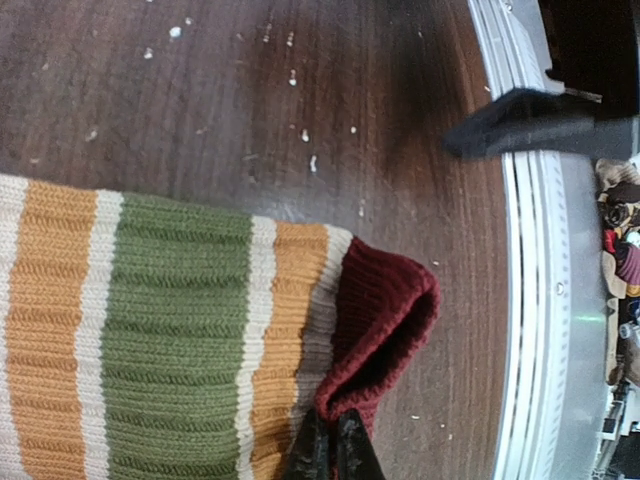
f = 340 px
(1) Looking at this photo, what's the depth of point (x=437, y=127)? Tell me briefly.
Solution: Its depth is about 0.15 m.
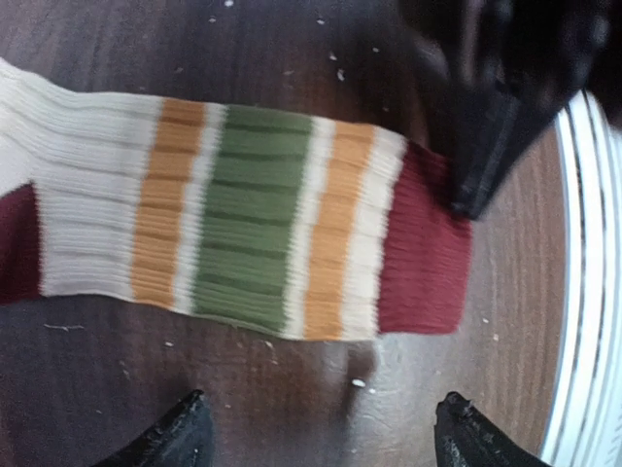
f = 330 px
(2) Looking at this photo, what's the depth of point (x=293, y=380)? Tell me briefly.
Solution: Its depth is about 0.11 m.
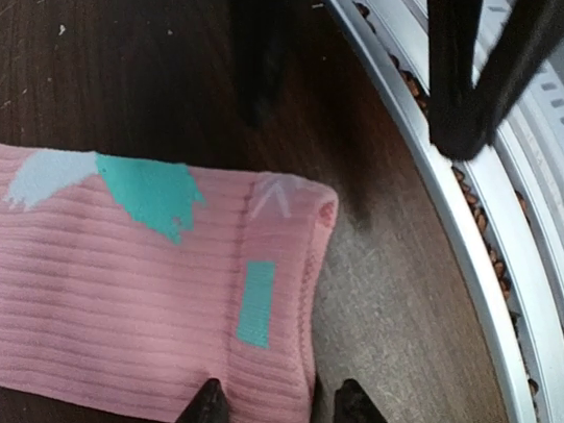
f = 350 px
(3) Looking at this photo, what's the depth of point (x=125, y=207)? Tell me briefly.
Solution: Its depth is about 0.11 m.
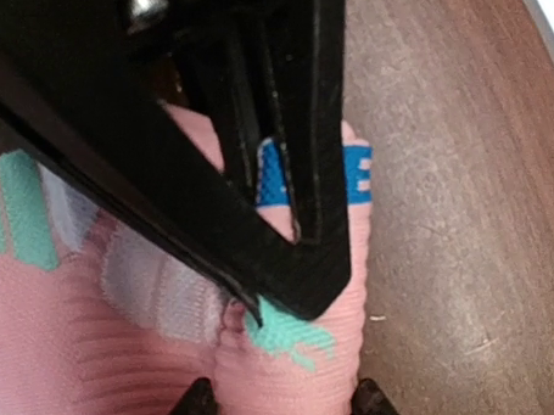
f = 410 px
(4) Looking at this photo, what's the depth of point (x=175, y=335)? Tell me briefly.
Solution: Its depth is about 0.10 m.
